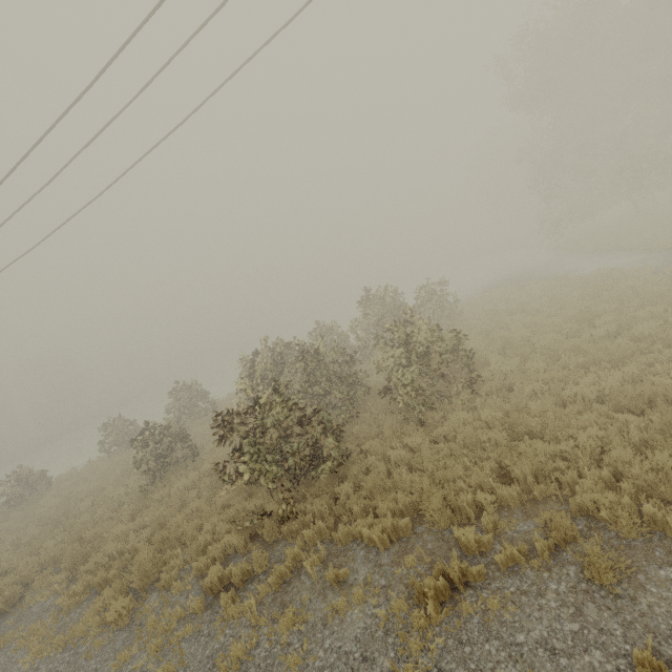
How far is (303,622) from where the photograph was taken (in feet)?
17.1

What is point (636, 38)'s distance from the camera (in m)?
20.6

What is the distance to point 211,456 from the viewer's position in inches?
507

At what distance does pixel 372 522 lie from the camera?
657 cm

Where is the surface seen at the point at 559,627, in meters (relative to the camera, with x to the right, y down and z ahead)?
(2.56, 3.35, 3.86)

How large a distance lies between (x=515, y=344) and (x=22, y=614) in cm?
1595

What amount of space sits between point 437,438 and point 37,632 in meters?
10.3

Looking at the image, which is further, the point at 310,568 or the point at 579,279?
the point at 579,279

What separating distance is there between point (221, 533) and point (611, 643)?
7770mm

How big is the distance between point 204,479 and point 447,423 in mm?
8594

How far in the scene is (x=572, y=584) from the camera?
4219 millimetres

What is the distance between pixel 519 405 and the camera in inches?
326

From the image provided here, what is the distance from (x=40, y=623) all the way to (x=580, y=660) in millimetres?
11143

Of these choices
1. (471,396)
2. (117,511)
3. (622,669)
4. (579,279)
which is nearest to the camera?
(622,669)

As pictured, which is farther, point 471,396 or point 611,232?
point 611,232

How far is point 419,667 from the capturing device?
4043mm

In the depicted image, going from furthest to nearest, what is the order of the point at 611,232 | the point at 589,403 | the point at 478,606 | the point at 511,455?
the point at 611,232, the point at 589,403, the point at 511,455, the point at 478,606

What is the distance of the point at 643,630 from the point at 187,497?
37.8 feet

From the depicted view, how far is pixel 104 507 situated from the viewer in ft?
42.0

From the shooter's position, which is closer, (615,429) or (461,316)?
(615,429)

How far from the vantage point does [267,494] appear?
8680mm

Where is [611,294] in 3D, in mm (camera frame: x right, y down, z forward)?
(10337, -1556, 12602)
